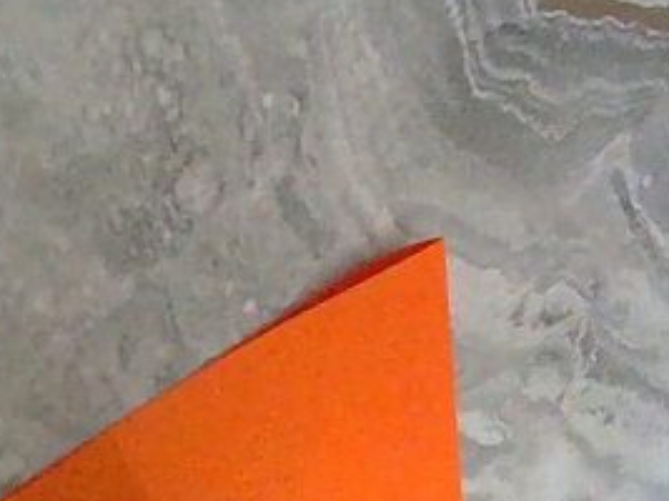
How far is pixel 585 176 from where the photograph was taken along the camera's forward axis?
11.7 cm

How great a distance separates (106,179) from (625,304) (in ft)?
0.279

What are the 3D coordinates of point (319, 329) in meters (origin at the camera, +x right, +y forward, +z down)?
(-0.001, 0.085, 0.007)

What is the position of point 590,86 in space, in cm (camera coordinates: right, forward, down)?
(2.7, 11.3, -1.7)

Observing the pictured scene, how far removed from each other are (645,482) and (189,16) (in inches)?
4.47

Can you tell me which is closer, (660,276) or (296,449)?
(296,449)

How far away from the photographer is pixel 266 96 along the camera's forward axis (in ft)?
0.252

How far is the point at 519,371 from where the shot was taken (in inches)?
4.56

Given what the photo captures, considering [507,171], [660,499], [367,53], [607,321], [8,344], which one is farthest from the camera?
[660,499]

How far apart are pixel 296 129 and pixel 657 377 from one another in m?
0.088

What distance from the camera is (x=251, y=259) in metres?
0.079

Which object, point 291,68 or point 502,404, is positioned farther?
point 502,404

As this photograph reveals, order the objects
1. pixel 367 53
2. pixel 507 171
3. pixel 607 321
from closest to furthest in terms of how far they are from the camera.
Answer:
pixel 367 53 < pixel 507 171 < pixel 607 321

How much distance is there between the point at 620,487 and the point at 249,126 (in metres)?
0.096

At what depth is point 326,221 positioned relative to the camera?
8.5 centimetres

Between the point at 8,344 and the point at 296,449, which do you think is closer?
the point at 8,344

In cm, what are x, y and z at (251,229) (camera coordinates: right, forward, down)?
(-0.7, 7.8, -0.2)

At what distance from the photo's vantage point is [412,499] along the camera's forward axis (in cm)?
9.9

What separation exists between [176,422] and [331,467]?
0.064 feet

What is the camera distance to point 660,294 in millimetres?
140

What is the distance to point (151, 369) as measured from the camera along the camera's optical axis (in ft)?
0.240

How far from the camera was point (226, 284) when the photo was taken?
0.254 feet

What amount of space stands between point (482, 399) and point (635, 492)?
0.054 metres
